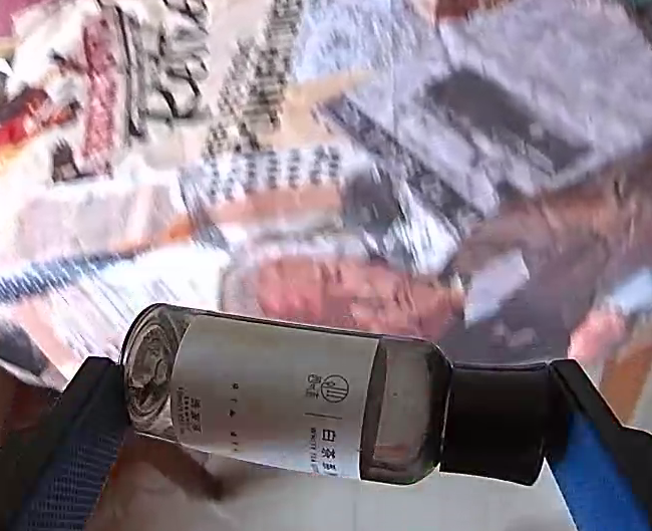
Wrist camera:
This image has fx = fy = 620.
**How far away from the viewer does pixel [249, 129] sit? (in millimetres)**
552 mm or so.

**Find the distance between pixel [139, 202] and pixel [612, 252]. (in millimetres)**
My estimate is 393 mm.

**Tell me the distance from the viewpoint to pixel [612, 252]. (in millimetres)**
424 mm.

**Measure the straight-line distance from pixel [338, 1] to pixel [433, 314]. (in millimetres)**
My estimate is 400 mm.

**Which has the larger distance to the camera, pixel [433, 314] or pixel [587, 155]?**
Looks like pixel [433, 314].

